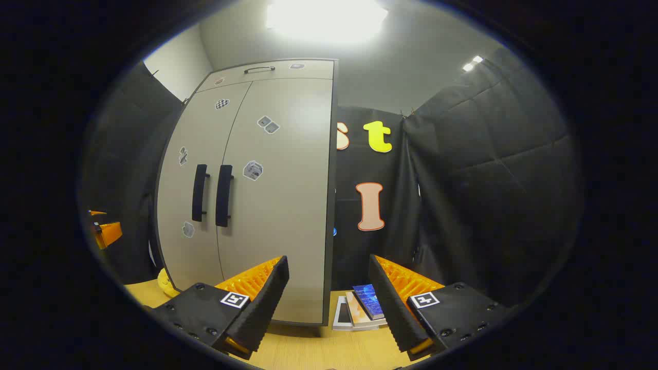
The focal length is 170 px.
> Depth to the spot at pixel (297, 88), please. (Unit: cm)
34.8 centimeters
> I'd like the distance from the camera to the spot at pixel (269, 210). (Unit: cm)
30.7 centimeters
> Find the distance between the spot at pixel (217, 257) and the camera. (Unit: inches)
11.1 inches
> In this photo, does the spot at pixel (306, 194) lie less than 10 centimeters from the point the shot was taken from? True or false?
false
